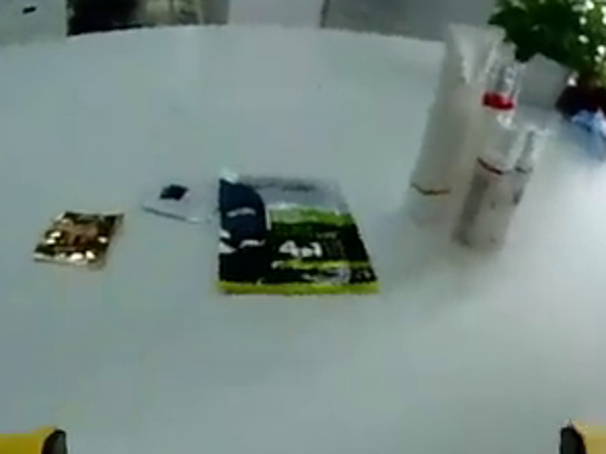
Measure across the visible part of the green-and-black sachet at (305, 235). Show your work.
True size ≈ 11.6 cm
Endpoints: (220, 235), (360, 235)
Size in the image = 360 − 220 = 140 px
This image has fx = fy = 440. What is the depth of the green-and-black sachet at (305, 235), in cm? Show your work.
Distance = focal length × true size ÷ size in the image = 440 × 11.6 ÷ 140 = 36.5 cm
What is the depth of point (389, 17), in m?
2.877
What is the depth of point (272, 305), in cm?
29.3
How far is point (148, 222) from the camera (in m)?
0.342
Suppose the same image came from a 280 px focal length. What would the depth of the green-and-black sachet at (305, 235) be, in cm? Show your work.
Distance = focal length × true size ÷ size in the image = 280 × 11.6 ÷ 140 = 23.2 cm
